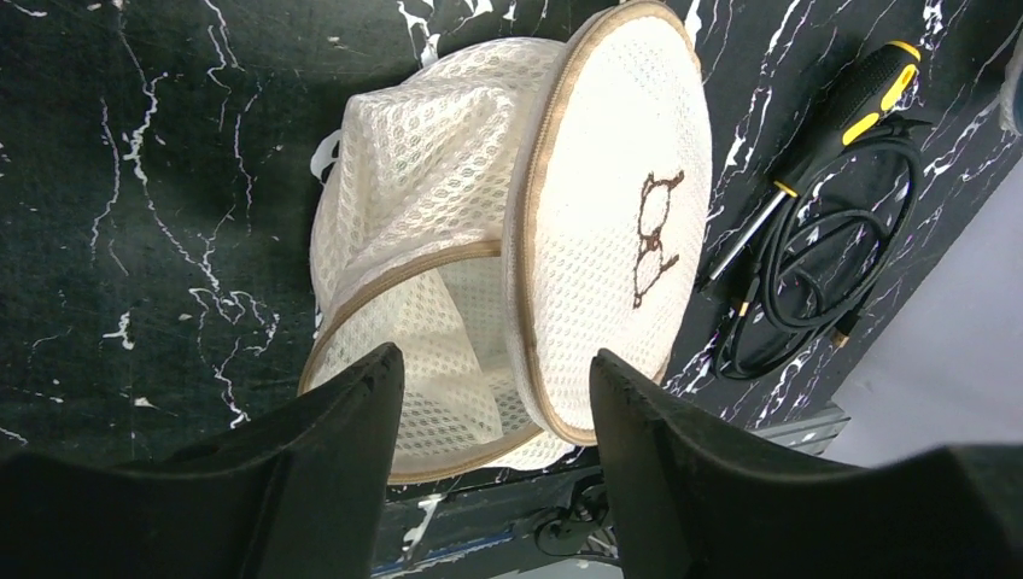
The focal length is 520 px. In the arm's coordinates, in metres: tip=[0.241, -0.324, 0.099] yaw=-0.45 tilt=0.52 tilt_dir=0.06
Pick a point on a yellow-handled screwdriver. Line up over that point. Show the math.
Yellow-handled screwdriver: pixel (867, 91)
Spot straight below the gripper: (404, 230)
Gap right in the image ≈ 0.233 m
Gap up in the image ≈ 0.034 m
Image right, in the arm's axes = (cos(yaw), sin(yaw)) = (cos(-0.45), sin(-0.45)) = (0.900, -0.435)
Image up, in the arm's axes = (-sin(yaw), cos(yaw)) = (0.435, 0.900)
Move = gap right × image right + gap up × image up = 0.233 × (0.900, -0.435) + 0.034 × (0.435, 0.900) = (0.224, -0.071) m
Goal = tip + move = (0.241, -0.324) + (0.224, -0.071) = (0.465, -0.395) m
Length of the move = √(0.224² + (-0.071)²) = 0.235 m
Already lined up (within 0.02 m)? 0.235 ≥ 0.02, so no
